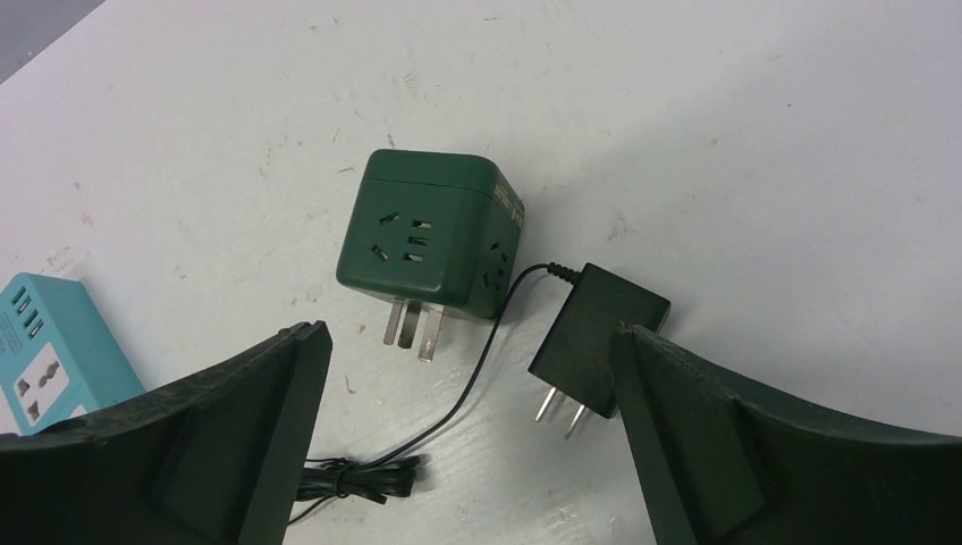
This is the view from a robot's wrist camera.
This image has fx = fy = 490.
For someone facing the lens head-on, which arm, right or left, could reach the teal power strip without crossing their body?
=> Right
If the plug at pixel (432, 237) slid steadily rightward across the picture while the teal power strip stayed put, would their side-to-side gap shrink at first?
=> No
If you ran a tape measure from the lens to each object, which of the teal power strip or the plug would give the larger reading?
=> The teal power strip
